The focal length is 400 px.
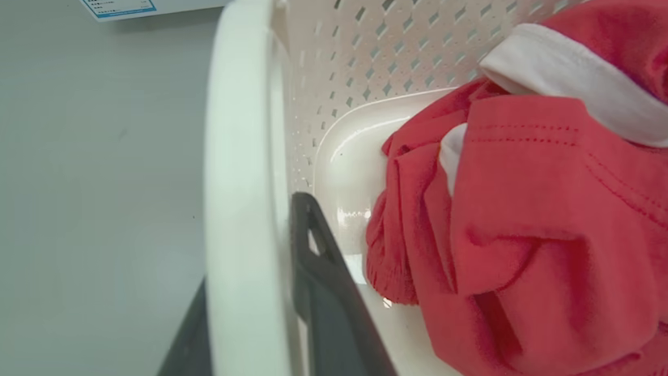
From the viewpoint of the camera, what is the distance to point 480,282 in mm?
168

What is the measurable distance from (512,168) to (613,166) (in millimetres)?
35

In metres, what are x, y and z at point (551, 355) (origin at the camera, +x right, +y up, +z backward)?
(0.083, -0.064, -0.162)

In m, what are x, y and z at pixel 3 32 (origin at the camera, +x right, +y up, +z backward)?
(-0.267, 0.128, -0.282)

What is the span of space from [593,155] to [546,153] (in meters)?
0.016

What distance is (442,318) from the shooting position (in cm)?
18.3

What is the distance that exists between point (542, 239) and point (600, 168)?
32 millimetres

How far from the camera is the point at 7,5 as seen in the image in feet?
0.928

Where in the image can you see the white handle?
(240, 125)

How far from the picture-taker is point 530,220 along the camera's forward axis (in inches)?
6.12

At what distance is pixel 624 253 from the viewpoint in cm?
15.7

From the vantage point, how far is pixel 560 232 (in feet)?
0.501

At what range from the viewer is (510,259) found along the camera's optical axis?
166mm

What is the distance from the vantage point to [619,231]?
0.520ft
